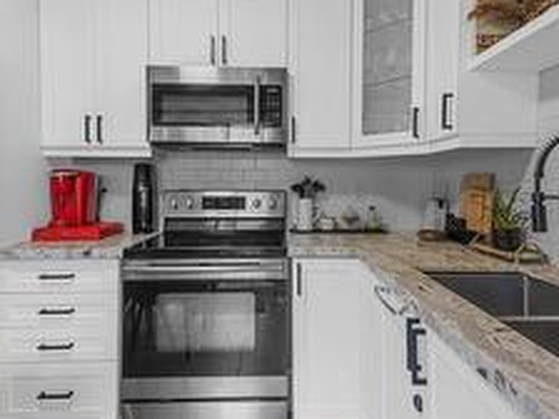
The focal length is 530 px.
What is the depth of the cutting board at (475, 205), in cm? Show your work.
Edges: (481, 172), (476, 236)
Actual size: about 30.3 cm
Apparent size = sqrt((481 - 476)^2 + (236 - 172)^2) = 64 px
Depth = focal length * actual size / apparent size = 530 * 30.3 / 64 = 250.9 cm
